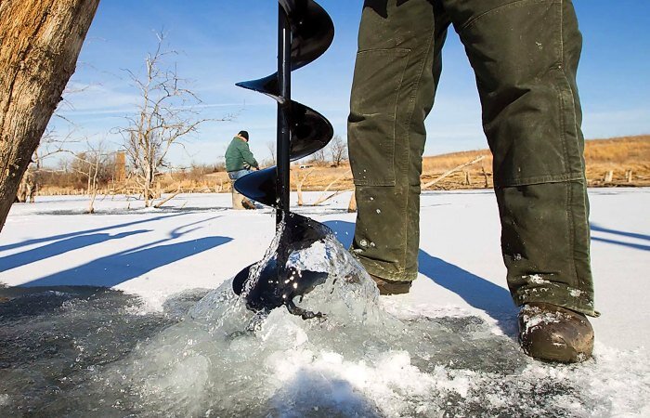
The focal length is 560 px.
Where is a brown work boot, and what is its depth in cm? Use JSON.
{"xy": [554, 333], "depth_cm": 95.9}
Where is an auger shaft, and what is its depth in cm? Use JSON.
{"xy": [283, 111], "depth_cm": 116.0}
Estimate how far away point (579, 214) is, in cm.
105.6
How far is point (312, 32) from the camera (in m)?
1.291
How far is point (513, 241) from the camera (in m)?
1.134
